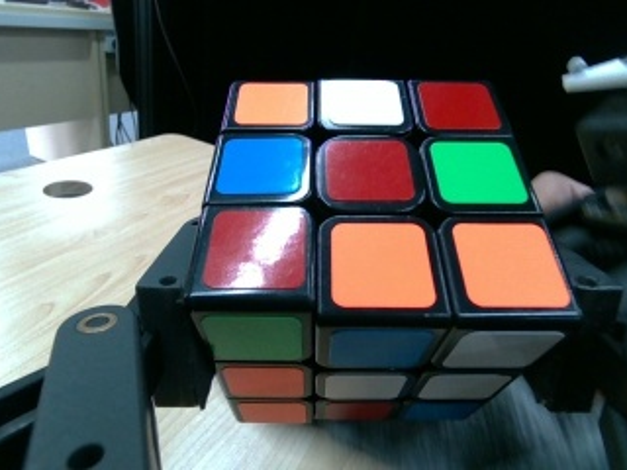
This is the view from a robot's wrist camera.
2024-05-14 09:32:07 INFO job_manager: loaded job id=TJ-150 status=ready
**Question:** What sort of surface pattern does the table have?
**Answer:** Light wood grain

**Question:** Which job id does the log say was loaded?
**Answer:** The log says job TJ-150 was loaded.

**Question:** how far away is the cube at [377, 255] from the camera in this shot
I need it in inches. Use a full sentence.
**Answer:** Seen from the camera, the cube at [377, 255] lies at a depth of 2.9 inches.

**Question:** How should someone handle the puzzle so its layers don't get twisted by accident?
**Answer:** Hold it gently and squarely

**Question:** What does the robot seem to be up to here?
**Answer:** It seems to be gripping or holding a puzzle cube between its two black fingers.

